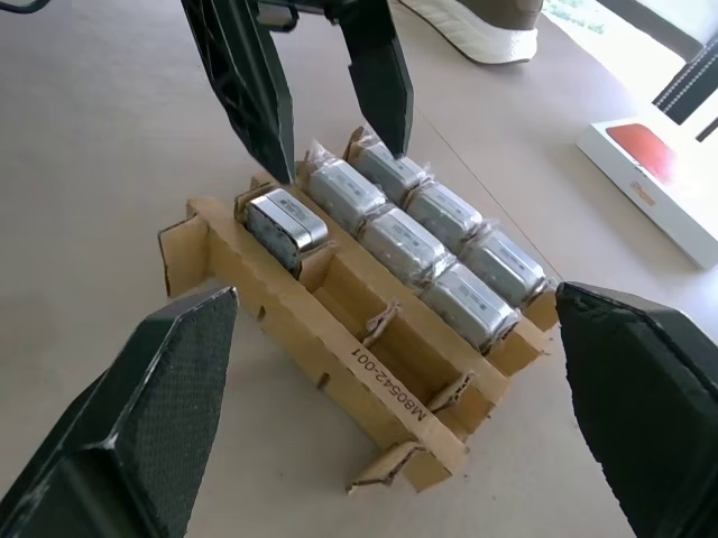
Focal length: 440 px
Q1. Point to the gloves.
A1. not in this picture

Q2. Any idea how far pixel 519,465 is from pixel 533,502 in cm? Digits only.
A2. 1.8

